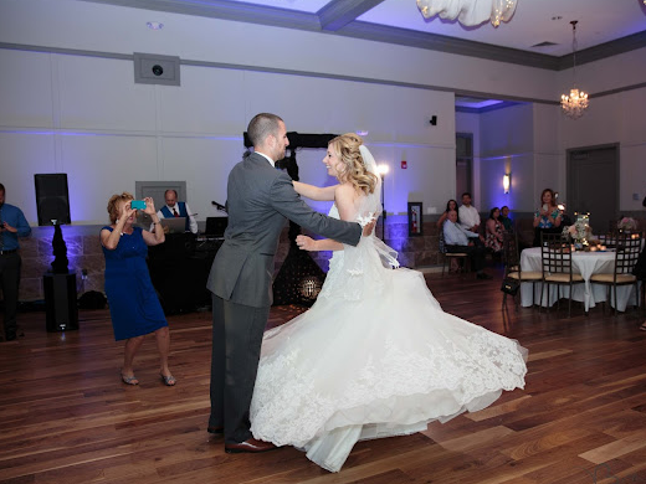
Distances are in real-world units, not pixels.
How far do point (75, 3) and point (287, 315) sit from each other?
5.49m

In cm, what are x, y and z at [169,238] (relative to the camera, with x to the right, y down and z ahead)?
(-191, -4, 695)

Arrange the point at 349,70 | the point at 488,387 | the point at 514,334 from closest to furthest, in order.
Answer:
the point at 488,387 < the point at 514,334 < the point at 349,70

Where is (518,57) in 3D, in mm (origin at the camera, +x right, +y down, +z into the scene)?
(4227, -3984, 11913)

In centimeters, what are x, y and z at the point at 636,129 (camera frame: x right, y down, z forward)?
(640, -229, 1119)

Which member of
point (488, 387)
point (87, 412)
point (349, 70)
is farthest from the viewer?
point (349, 70)

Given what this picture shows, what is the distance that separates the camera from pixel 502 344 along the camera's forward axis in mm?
3175

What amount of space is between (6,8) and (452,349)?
785 centimetres

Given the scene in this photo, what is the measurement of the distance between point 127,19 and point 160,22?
49 centimetres

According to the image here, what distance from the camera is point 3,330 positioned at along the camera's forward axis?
6326mm

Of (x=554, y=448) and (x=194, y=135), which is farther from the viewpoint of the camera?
(x=194, y=135)

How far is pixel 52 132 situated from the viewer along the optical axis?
26.4 ft

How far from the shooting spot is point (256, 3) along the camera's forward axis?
29.4 feet

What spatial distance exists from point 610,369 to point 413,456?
2339 millimetres

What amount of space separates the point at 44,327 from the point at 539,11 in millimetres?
9059

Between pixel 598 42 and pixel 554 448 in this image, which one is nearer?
pixel 554 448

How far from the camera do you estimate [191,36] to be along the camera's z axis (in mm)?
8824

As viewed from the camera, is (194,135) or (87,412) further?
(194,135)

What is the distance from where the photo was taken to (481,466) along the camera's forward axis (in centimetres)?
280

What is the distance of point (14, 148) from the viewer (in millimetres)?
7841

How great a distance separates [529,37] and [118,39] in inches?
301

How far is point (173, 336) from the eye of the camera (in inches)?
234

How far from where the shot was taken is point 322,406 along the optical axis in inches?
104
